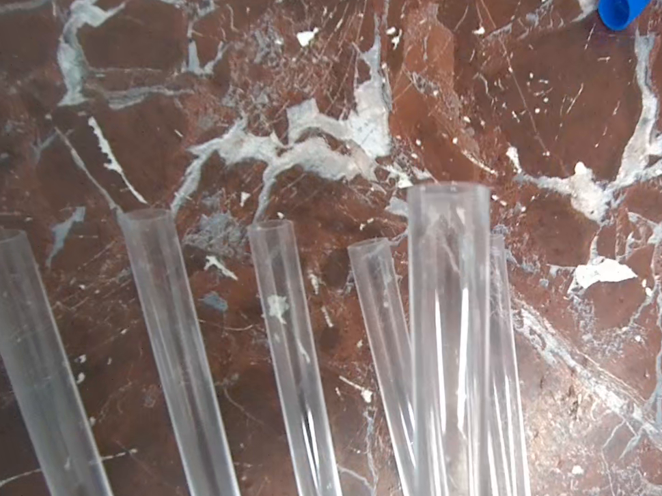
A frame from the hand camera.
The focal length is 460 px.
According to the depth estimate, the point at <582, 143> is 178 millimetres from the camera.
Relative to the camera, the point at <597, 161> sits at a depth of 177 millimetres.
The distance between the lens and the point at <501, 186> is 179 millimetres.
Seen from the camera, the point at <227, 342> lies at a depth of 181 millimetres.
